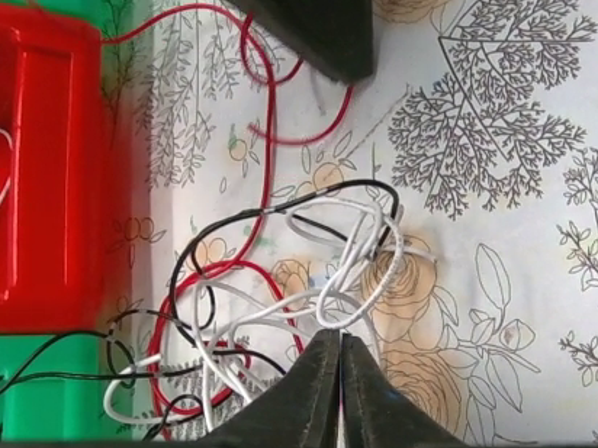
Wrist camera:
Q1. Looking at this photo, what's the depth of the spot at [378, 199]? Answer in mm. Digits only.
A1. 190

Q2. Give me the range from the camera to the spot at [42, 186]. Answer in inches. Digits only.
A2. 8.4

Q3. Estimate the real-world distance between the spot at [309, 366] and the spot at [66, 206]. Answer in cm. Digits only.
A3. 13.7

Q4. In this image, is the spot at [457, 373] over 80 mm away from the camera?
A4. yes

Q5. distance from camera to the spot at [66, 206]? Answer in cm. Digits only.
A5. 21.3

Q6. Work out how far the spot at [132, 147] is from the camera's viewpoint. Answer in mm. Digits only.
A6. 252

